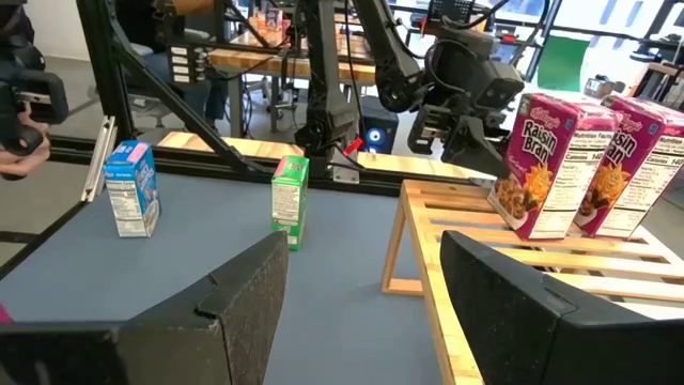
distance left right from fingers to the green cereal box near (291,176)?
7.1 cm left
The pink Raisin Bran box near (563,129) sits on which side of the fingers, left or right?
Right
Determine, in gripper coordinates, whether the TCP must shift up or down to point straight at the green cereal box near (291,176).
Down
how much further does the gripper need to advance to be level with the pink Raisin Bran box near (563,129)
17.2 cm
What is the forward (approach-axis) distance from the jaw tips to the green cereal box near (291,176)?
33.8 cm
